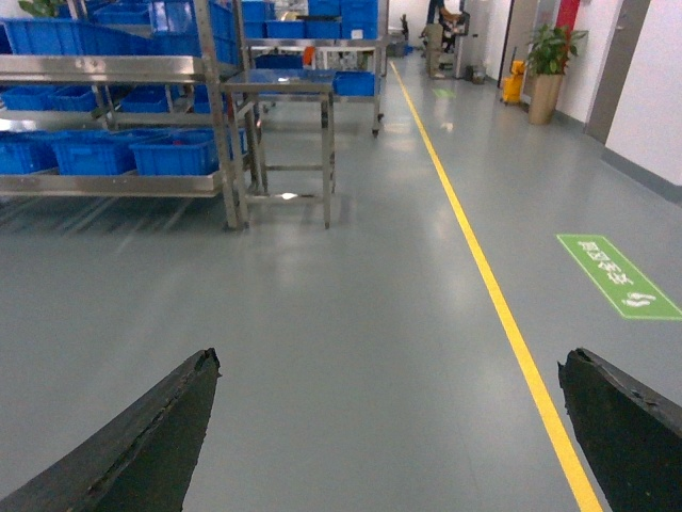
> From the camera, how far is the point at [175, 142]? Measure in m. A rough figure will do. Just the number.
2.52
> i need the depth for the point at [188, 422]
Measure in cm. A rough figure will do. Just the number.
8
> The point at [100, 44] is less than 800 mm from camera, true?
No
